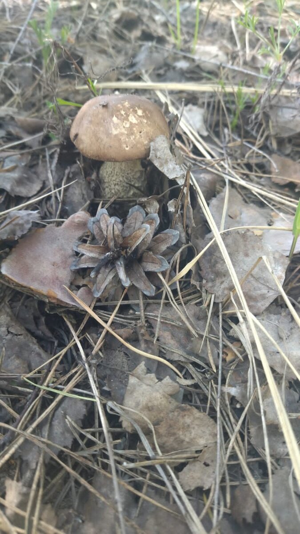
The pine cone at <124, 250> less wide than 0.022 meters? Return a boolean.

false

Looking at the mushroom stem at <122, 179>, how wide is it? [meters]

0.026

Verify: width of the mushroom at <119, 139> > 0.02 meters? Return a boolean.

true

